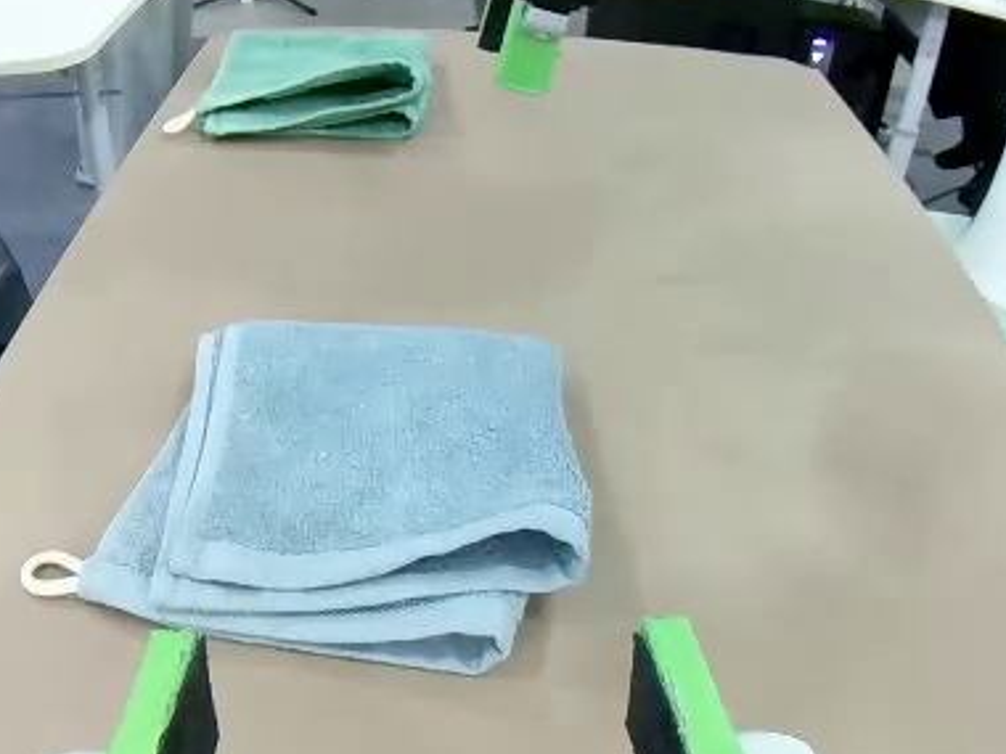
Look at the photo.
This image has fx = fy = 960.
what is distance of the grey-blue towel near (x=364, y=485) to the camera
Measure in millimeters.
The grey-blue towel near (x=364, y=485) sits about 425 mm away.
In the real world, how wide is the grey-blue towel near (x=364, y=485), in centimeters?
I'd say 19.9 cm.
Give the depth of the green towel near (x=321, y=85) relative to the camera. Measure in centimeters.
The camera is 70.3 cm from the green towel near (x=321, y=85).
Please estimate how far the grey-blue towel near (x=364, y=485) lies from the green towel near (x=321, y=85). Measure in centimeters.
It comes to 39.6 cm.
